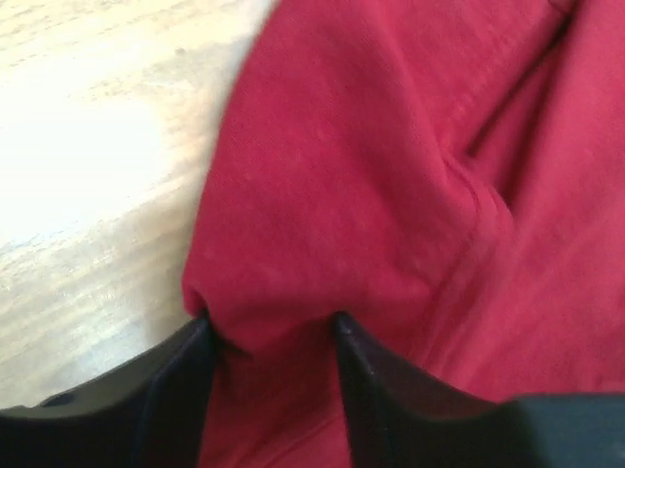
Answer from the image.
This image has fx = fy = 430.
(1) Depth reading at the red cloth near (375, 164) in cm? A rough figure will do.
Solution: I'd say 14 centimetres.
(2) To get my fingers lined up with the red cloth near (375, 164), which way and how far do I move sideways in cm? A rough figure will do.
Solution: Roughly 4 centimetres to the right for the red cloth near (375, 164).
